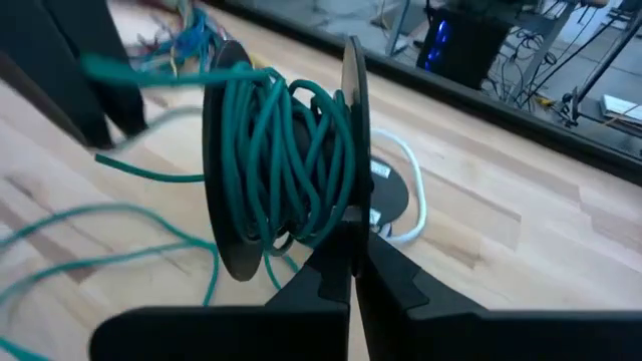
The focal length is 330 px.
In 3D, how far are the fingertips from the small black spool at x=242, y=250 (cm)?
3.7

